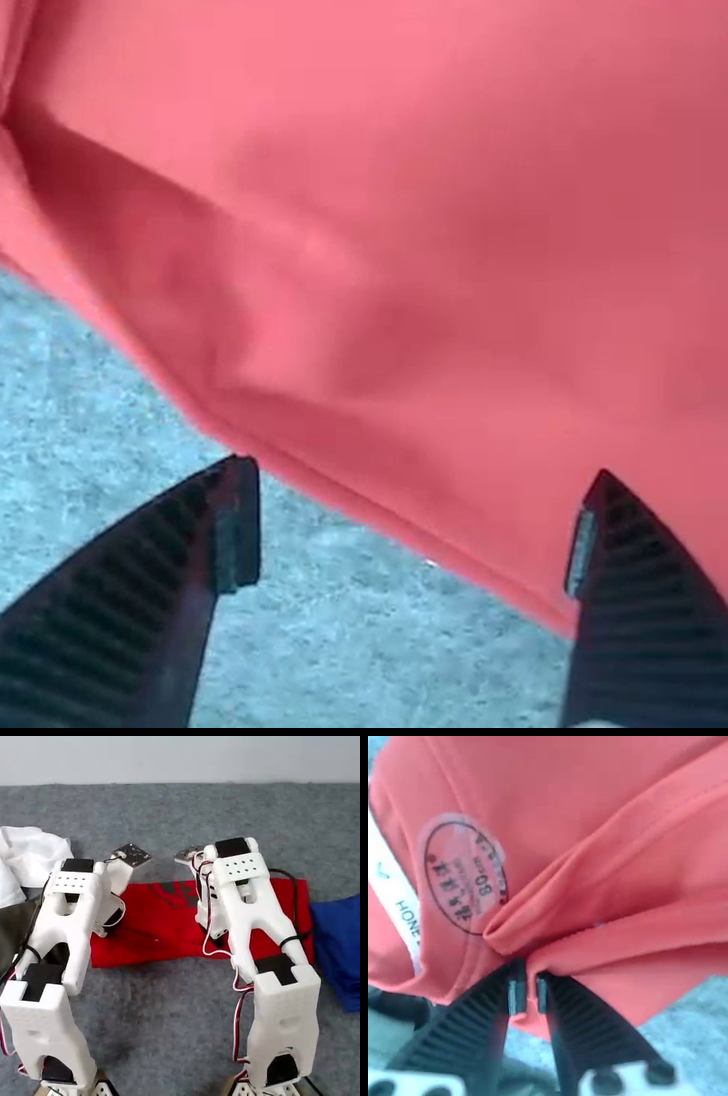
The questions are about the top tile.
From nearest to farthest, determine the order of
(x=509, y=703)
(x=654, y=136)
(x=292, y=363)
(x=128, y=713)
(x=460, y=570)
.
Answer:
(x=128, y=713)
(x=654, y=136)
(x=292, y=363)
(x=460, y=570)
(x=509, y=703)

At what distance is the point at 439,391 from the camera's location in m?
0.164

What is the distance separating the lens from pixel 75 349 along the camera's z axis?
0.532 feet

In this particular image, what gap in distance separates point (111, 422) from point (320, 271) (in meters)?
0.059

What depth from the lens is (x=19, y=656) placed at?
3.32 inches

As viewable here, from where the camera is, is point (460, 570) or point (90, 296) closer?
point (90, 296)

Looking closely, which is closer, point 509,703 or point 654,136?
point 654,136

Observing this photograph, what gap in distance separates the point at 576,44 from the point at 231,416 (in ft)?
0.296

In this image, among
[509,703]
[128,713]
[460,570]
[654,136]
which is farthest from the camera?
[509,703]

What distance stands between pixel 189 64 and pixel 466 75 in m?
0.041

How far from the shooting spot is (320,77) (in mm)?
126

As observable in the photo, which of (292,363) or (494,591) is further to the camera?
(494,591)

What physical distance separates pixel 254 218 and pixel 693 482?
0.101 metres

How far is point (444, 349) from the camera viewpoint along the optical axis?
0.157 metres

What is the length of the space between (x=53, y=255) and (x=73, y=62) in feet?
0.104

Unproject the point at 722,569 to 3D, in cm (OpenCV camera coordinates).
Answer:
(7.6, 4.3, 18.8)

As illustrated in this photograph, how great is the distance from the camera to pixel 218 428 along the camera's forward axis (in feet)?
0.546

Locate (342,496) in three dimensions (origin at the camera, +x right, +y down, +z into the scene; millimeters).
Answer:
(-5, 28, 179)

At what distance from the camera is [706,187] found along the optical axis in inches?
5.31

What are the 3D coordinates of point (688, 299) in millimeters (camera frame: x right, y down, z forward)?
(55, -11, 148)

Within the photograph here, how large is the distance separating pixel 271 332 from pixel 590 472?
7.0 centimetres

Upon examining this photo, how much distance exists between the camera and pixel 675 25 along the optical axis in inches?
4.72

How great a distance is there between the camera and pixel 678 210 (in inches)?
5.41
